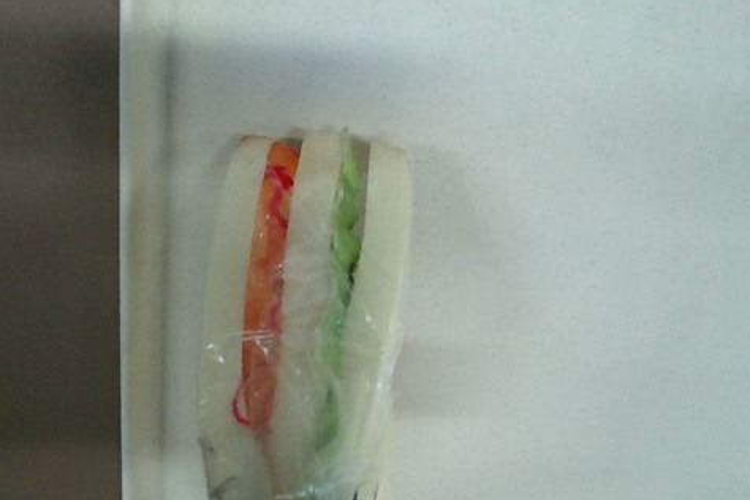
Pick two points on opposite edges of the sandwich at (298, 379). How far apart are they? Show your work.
True span ≈ 4.3 cm
Endpoints: (200, 370), (389, 389)
Apparent span = √((389 − 200)² + (389 − 370)²) = 190 px
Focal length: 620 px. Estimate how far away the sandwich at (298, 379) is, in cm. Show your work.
Distance = focal length × true span ÷ apparent span = 620 × 4.3 ÷ 190 = 14.0 cm
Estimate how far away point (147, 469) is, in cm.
22.8
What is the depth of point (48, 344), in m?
0.213
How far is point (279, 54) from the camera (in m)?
0.183
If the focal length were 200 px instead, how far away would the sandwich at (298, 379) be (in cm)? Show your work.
Distance = focal length × true span ÷ apparent span = 200 × 4.3 ÷ 190 = 4.5 cm
